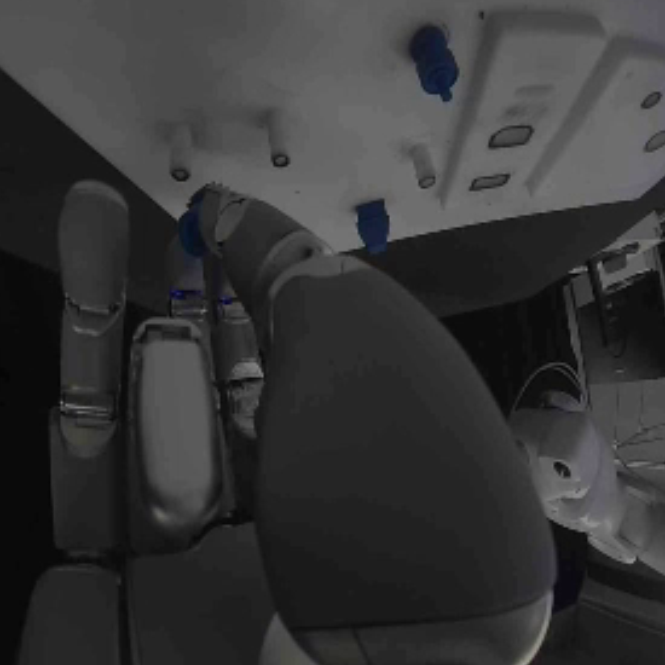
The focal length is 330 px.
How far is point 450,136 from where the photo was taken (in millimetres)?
147

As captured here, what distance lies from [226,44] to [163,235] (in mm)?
128

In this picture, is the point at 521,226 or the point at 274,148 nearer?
the point at 274,148

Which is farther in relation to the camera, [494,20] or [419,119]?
[419,119]

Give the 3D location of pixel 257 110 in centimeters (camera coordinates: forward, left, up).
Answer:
(11.3, 2.8, 7.0)

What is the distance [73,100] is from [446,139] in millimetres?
162

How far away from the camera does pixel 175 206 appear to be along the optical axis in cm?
15.6

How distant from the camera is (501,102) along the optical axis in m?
0.12

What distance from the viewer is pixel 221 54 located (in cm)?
8.6

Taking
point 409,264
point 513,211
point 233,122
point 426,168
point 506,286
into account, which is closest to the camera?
point 233,122

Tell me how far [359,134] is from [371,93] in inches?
0.88

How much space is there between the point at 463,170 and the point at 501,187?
0.04 m

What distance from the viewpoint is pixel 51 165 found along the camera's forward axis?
10.3 cm

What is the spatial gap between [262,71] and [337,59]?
0.087 ft

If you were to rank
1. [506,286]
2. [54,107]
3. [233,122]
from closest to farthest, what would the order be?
1. [54,107]
2. [233,122]
3. [506,286]

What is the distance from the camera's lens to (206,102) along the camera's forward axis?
0.335 ft

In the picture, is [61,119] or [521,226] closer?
[61,119]

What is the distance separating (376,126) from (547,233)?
0.831 ft

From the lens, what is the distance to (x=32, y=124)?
0.264 ft

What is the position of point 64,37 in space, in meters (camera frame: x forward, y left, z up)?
(0.058, 0.076, 0.070)

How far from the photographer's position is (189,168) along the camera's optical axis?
110 millimetres

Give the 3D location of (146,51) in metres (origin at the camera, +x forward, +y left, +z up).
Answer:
(0.076, 0.056, 0.071)

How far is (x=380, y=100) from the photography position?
0.12 metres
